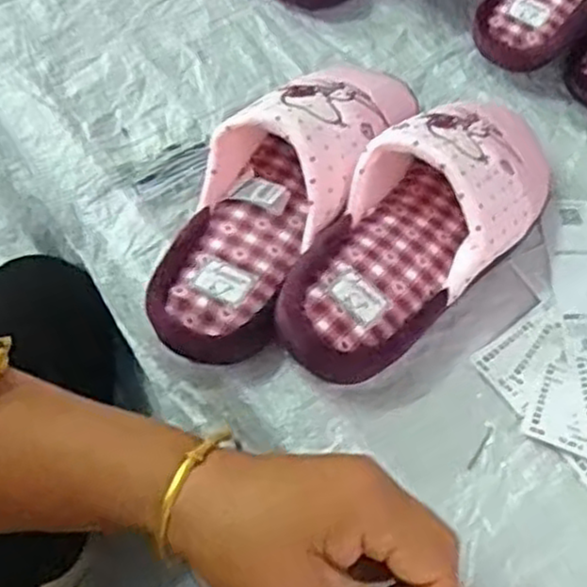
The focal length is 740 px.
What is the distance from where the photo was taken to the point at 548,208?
523 millimetres

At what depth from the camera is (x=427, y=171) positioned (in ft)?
1.671

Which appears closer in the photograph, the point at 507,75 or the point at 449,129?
the point at 449,129

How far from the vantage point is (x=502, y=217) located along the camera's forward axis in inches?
17.74

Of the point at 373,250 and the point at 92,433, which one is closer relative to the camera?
the point at 92,433

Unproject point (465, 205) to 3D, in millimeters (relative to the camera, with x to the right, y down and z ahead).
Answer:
(104, -53, 437)

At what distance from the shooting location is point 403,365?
45.2cm

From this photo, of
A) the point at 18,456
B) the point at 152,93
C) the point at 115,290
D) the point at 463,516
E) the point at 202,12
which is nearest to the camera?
the point at 18,456

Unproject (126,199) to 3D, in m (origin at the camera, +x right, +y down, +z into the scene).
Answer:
(-0.113, -0.065, 0.521)

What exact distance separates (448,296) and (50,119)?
31.7cm

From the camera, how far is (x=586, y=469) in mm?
416

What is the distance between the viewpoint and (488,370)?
455 millimetres

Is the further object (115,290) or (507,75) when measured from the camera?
(507,75)

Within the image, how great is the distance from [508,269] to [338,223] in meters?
0.126

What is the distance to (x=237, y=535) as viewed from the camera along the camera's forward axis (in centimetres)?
31.2

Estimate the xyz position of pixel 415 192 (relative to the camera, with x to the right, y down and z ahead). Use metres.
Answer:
(0.083, -0.069, 0.496)

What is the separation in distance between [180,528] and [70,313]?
0.378 meters

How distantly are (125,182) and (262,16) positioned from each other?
0.214 m

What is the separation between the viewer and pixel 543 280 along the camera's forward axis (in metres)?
0.493

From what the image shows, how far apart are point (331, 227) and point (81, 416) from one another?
18.9 centimetres

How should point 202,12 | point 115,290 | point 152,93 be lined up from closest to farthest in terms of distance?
point 115,290, point 152,93, point 202,12

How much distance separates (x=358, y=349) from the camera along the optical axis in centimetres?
42.4

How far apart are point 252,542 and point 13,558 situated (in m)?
0.517
